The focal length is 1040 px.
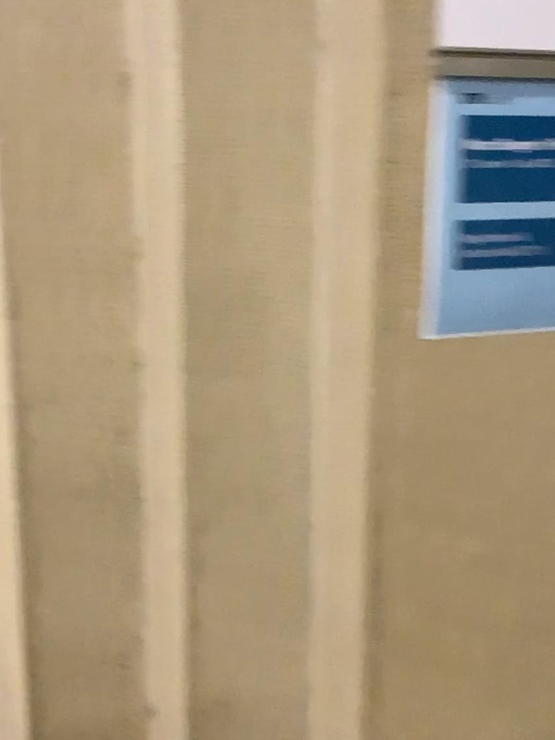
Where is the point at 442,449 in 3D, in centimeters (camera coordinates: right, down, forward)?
(19, 9, 122)

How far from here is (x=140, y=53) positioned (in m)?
1.28

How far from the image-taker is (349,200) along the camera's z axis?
1.20 metres

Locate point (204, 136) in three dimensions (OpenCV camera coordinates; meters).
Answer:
(-0.09, -0.27, 1.22)

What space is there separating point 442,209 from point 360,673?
56 cm

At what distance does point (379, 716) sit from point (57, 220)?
74cm

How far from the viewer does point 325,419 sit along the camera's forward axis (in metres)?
1.29

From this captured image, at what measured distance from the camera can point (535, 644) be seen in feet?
4.36

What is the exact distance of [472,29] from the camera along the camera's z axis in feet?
3.65

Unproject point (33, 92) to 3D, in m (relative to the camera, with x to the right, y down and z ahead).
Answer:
(-0.30, -0.34, 1.31)

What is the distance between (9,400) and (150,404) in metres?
0.19

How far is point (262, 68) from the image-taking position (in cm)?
122

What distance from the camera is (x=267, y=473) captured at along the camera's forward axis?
1320 millimetres

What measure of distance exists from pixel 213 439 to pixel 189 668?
1.04ft

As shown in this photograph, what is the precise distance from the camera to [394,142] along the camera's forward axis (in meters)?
1.12

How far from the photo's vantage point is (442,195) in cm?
115

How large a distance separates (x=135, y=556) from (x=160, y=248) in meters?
0.45
